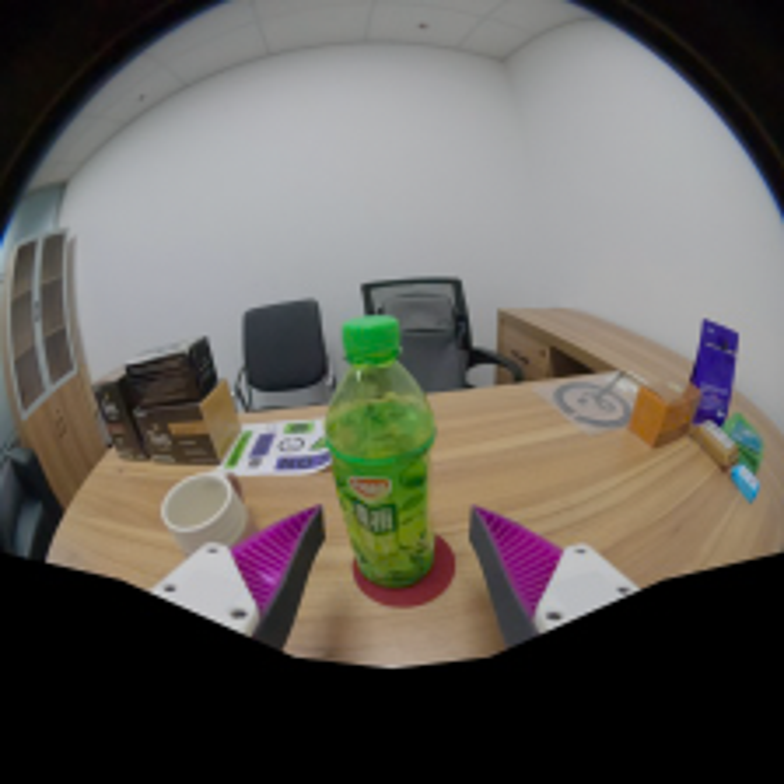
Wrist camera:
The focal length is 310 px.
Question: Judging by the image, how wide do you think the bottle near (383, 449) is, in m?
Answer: Around 0.052 metres, I'd say.

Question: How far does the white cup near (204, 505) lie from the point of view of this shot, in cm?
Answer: The depth is 23.8 centimetres.

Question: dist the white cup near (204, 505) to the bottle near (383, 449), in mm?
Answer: roughly 214 millimetres

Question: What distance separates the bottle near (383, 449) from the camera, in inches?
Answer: Estimated at 6.0 inches.

